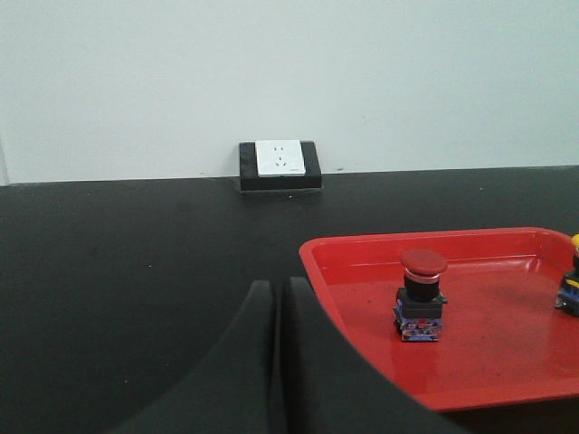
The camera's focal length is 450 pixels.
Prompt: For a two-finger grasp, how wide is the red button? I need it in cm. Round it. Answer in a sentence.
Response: The width of the red button is 4 centimeters.

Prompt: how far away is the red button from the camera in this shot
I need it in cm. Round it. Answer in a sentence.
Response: The distance between the lens and the red button is 38 centimeters.

